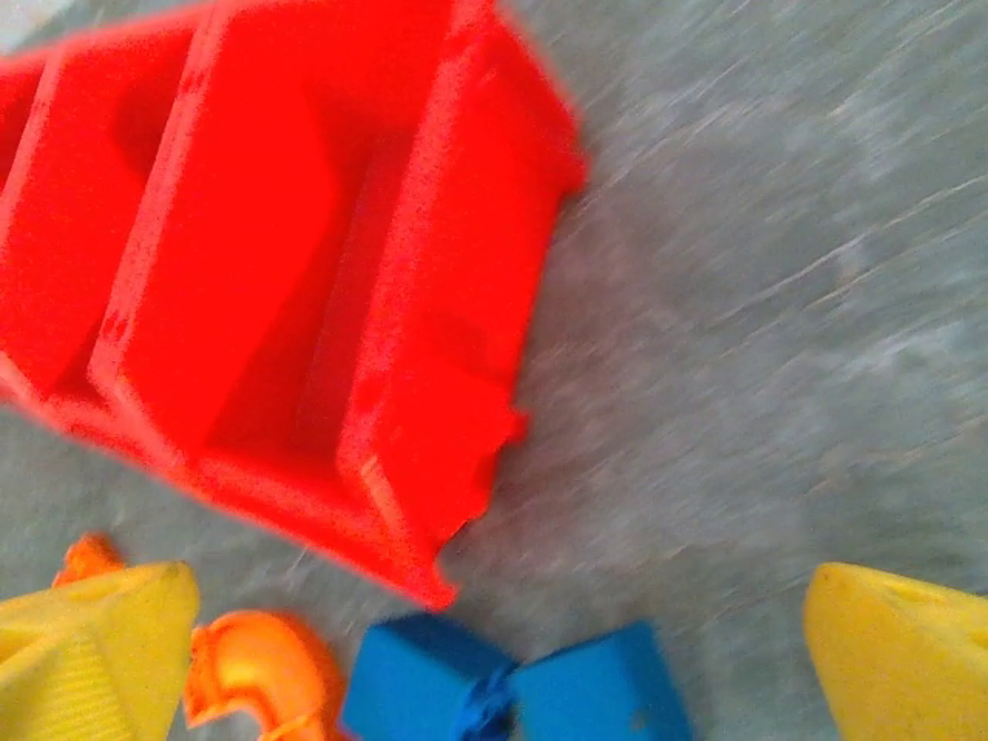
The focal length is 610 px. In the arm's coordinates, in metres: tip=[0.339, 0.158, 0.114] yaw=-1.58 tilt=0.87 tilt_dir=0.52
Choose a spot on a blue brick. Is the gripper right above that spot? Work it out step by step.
Blue brick: pixel (605, 687)
Where the gripper would land: (675, 564)
Gap right in the image ≈ -0.011 m
Gap up in the image ≈ -0.028 m
Image right, in the arm's axes = (cos(yaw), sin(yaw)) = (cos(-1.58), sin(-1.58)) = (-0.009, -1.000)
Image up, in the arm's axes = (-sin(yaw), cos(yaw)) = (1.000, -0.009)
Move = gap right · image right + gap up · image up = -0.011 · (-0.009, -1.000) + (-0.028) · (1.000, -0.009) = (-0.028, 0.011) m
Goal = tip + move = (0.339, 0.158) + (-0.028, 0.011) = (0.311, 0.169) m
Length of the move = √((-0.028)² + 0.011²) = 0.030 m
Lined up (within 0.02 m)? 0.030 ≥ 0.02, so no
